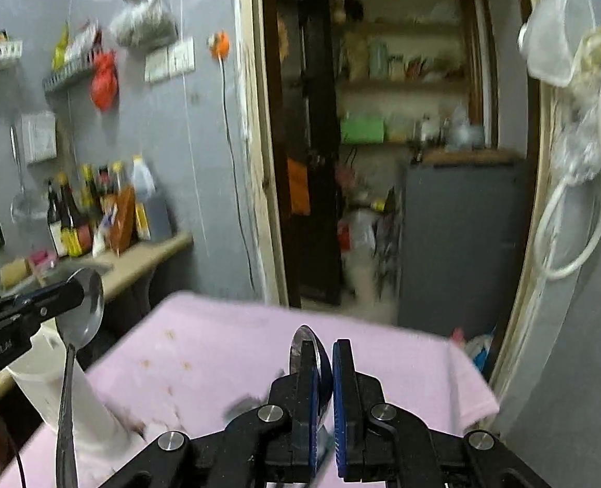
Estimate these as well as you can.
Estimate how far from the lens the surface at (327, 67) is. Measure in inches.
56.6

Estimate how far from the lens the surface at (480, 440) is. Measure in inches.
2.3

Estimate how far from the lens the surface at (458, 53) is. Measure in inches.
60.3

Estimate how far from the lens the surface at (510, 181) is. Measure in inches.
35.5

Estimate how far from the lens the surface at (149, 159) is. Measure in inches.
33.0

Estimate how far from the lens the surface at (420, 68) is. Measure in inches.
63.8

